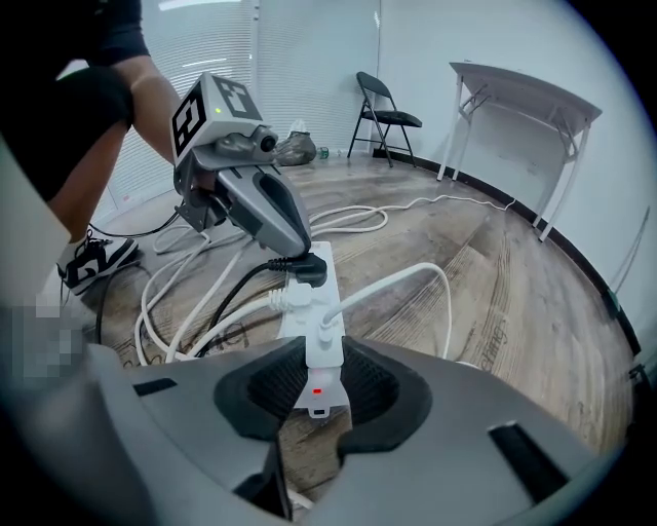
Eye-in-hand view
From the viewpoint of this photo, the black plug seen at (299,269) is 15.6 cm away.
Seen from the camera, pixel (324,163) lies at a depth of 94.1 cm.
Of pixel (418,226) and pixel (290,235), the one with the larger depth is pixel (418,226).
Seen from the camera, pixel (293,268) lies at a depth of 15.7 cm.
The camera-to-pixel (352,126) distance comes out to 118.5 cm.
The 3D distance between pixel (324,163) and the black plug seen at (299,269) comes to 102.2 cm.
